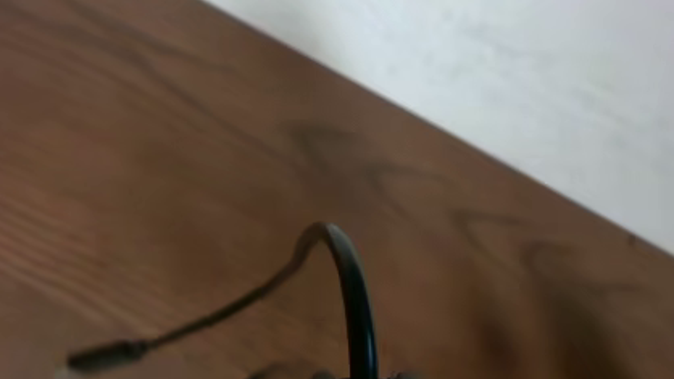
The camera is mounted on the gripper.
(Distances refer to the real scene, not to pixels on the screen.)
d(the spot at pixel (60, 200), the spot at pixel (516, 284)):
46.4 cm
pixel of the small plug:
(105, 357)
